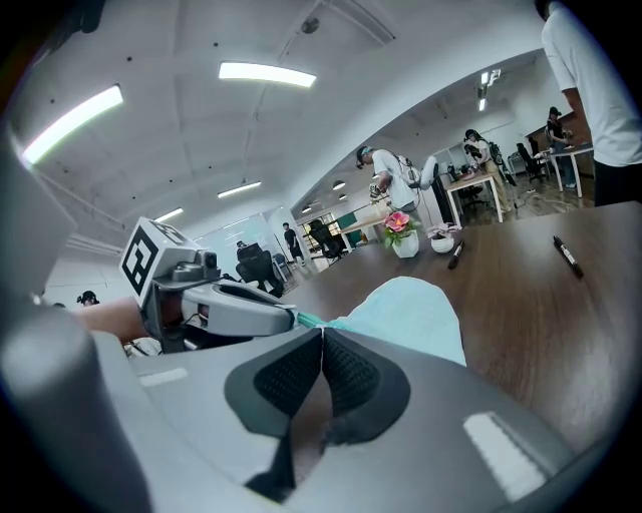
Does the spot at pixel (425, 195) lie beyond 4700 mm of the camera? No.
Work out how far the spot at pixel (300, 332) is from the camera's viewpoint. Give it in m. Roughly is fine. 0.09 m.
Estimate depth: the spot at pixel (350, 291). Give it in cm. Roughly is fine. 42 cm.
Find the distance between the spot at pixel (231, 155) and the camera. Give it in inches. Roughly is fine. 123 in.
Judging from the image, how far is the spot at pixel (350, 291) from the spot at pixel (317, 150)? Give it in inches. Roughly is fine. 150 in.
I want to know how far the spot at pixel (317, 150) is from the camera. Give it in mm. 3203 mm.
